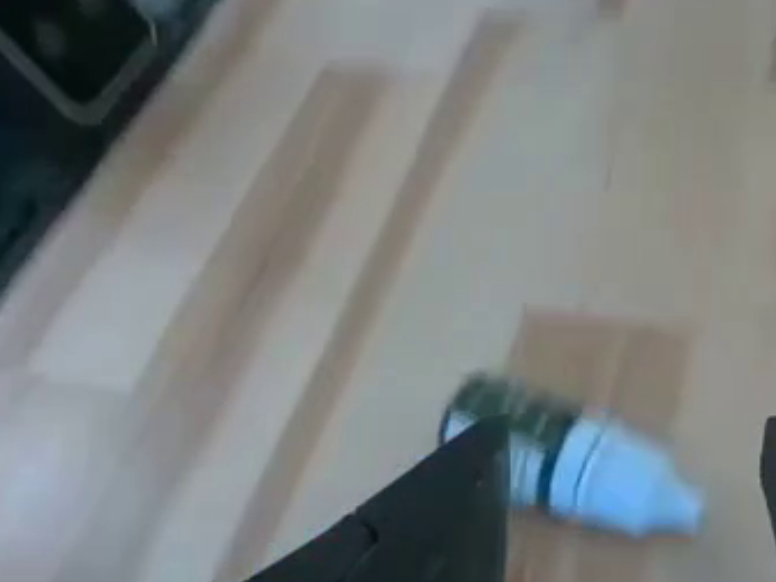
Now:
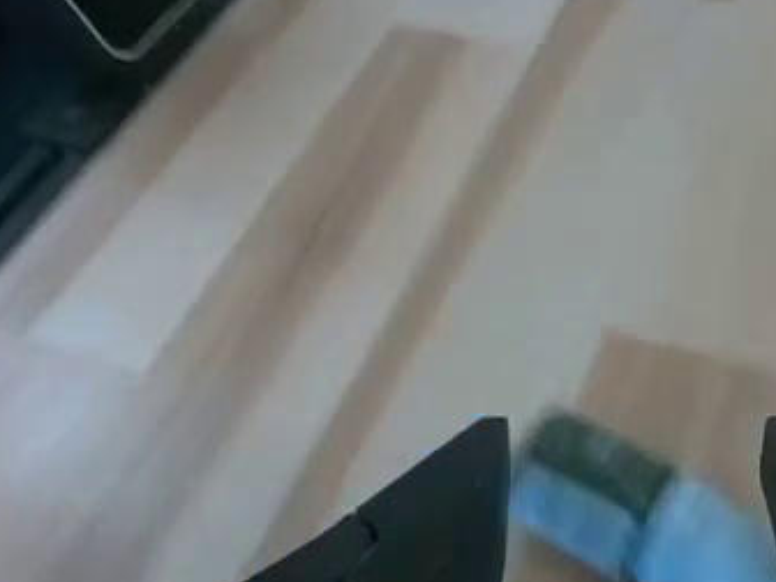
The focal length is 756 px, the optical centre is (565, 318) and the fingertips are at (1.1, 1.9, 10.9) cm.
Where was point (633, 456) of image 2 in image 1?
[548, 404]
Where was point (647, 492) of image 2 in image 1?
[560, 432]
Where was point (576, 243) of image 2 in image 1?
[495, 237]
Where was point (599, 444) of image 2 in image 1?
[517, 397]
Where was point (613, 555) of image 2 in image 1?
[532, 488]
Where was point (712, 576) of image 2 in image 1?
[618, 492]
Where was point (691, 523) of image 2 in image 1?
[599, 451]
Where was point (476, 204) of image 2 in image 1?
[408, 214]
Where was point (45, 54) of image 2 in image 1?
[15, 122]
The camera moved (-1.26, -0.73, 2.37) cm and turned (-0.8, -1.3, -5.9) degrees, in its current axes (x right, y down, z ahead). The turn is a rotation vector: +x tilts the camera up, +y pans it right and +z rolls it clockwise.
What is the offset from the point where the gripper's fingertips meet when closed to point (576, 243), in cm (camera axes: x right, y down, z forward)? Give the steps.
Same point in image 1: (495, 237)
Lens distortion: small
Corrected for the turn = (495, 237) rotated by (0.8, 1.3, 5.9) degrees = (521, 221)
Disparity in x = 521 - 576 = -55 px
Pixels from centre = 521 - 565 = -44 px
Depth = (focal length · move right - pixels from centre · move ahead) / disparity = (756 · (-1.26) - (-44) · 2.37) / (-55) = (-952.56 - (-104.28)) / (-55) = -848.28 / (-55) = 15.4 cm
Right of the camera = (x - centre x) · depth / focal length = (576 - 565) · 15.4 / 756 = 0.2 cm
Down from the camera = (y - centre y) · depth / focal length = (243 - 318) · 15.4 / 756 = -1.5 cm
Offset = (right, down, depth) - fingertips = (0.2, -1.5, 15.4) - (1.1, 1.9, 10.9) = (-0.9, -3.4, 4.5) cm
Would the fingertips close on that exact spot? no
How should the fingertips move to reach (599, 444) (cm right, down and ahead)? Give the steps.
Same point in image 1: (517, 397)
Lens distortion: small
Corrected for the turn = (517, 397) rotated by (0.8, 1.3, 5.9) degrees = (527, 382)
Disparity in x = 527 - 599 = -72 px
Pixels from centre = 527 - 565 = -38 px
Depth = (focal length · move right - pixels from centre · move ahead) / disparity = (756 · (-1.26) - (-38) · 2.37) / (-72) = (-952.56 - (-90.06)) / (-72) = -862.5 / (-72) = 12.0 cm
Right of the camera = (x - centre x) · depth / focal length = (599 - 565) · 12.0 / 756 = 0.5 cm
Down from the camera = (y - centre y) · depth / focal length = (444 - 318) · 12.0 / 756 = 2.0 cm
Offset = (right, down, depth) - fingertips = (0.5, 2.0, 12.0) - (1.1, 1.9, 10.9) = (-0.6, 0.1, 1.1) cm
Would the fingertips close on that exact spot? maybe
